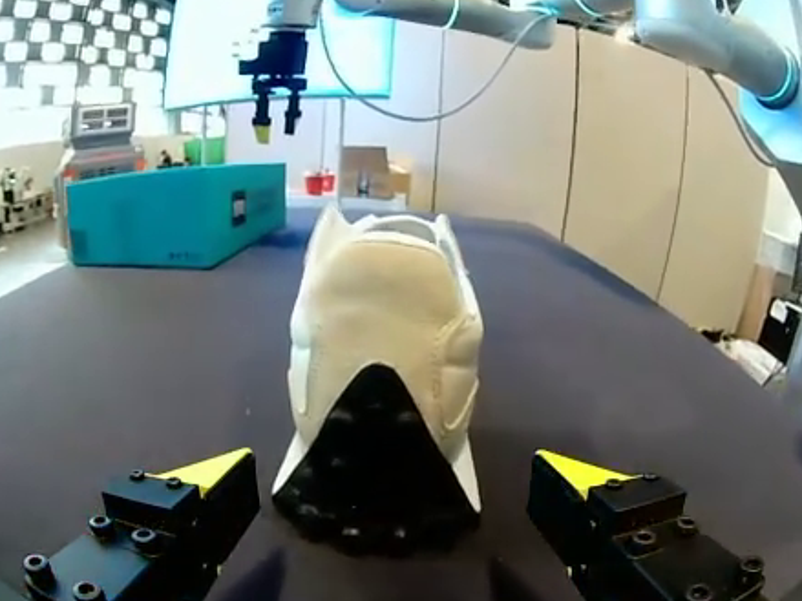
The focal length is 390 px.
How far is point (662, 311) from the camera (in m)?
0.446
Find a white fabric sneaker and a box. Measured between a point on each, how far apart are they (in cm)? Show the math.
White fabric sneaker: pixel (386, 291), depth ≈ 11.9 cm
Box: pixel (178, 218), depth ≈ 45.8 cm
Difference across the image ≈ 31.8 cm
Depth difference = 45.8 - 11.9 = 33.9 cm
Straight-line distance = √(difference across the image² + depth difference²) = √(31.8² + 33.9²) = 46.5 cm
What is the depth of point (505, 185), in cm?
214.7
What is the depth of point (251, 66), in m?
0.500
